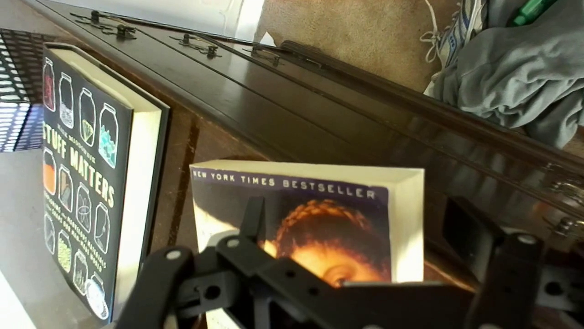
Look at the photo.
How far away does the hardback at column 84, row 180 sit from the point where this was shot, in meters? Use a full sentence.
The camera sees the hardback at column 84, row 180 at a depth of 0.282 m.
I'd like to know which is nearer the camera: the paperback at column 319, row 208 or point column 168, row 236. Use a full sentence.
Weighing the paperback at column 319, row 208 against point column 168, row 236 for camera distance, the nearer is the paperback at column 319, row 208.
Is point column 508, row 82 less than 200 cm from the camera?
Yes
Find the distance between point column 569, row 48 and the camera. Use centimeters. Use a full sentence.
The range from the camera to point column 569, row 48 is 60.7 cm.
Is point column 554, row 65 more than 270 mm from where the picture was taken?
Yes
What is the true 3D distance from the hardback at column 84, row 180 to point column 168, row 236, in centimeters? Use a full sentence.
The 3D distance between the hardback at column 84, row 180 and point column 168, row 236 comes to 8.7 cm.
